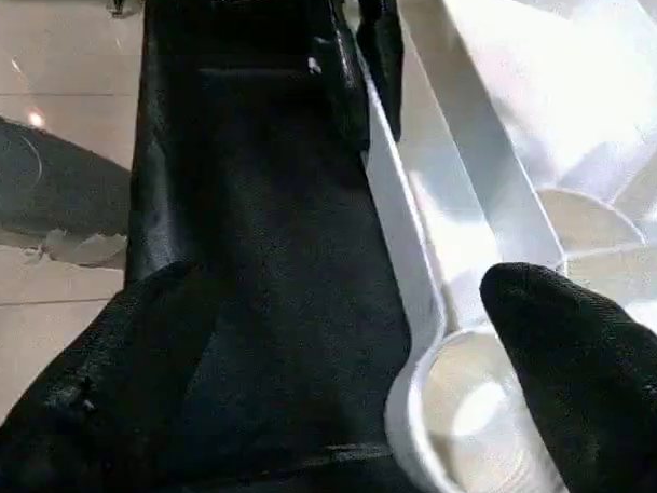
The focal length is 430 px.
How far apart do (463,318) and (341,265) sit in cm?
6.1

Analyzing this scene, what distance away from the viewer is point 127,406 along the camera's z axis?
0.06 metres

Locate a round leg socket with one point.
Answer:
(463, 407)

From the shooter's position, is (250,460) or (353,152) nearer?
(250,460)

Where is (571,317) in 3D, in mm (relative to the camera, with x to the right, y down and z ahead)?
(41, 12, 72)

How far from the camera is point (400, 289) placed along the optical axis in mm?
195

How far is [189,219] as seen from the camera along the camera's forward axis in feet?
0.63

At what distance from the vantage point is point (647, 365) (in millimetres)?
61

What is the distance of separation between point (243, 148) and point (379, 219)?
0.257 ft

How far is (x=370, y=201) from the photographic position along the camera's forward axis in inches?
8.54

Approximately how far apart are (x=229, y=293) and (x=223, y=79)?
0.12 metres

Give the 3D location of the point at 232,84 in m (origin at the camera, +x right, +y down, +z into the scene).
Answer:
(-0.053, -0.090, 0.236)

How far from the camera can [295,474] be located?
0.16 m

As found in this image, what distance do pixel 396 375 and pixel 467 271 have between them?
0.07m

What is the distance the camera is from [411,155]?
23.6 centimetres

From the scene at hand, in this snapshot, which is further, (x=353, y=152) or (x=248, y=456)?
(x=353, y=152)

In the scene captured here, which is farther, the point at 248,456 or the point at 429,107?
the point at 429,107

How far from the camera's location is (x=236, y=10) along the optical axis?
259 mm
